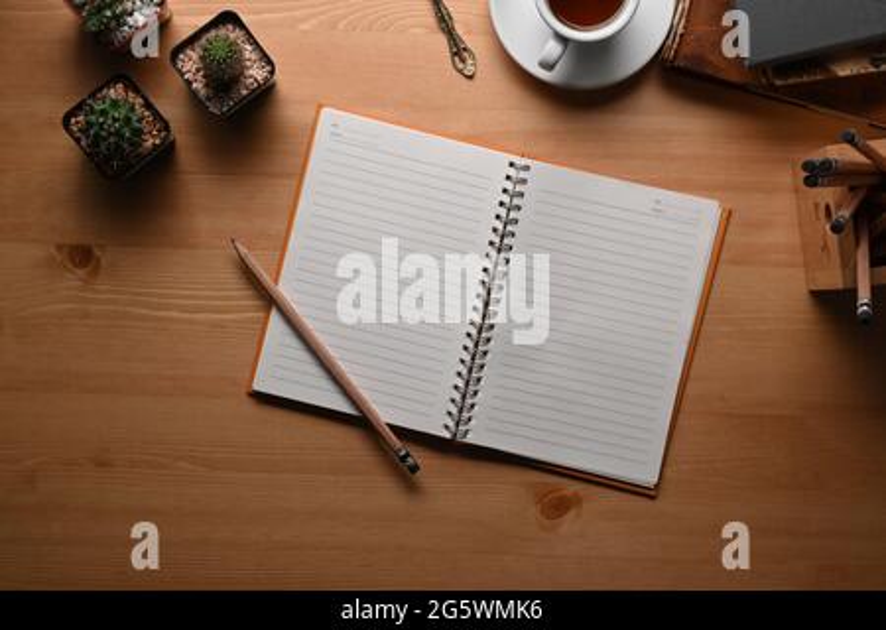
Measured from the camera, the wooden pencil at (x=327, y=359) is 86.3 cm away.
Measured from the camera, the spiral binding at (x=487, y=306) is 87.1 cm away.
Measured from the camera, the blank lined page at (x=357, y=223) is 87.2 cm away.
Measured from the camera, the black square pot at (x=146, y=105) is 84.3 cm away.
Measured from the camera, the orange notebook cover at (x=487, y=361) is 87.0 cm away.
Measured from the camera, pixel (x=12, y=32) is 86.9 cm away.
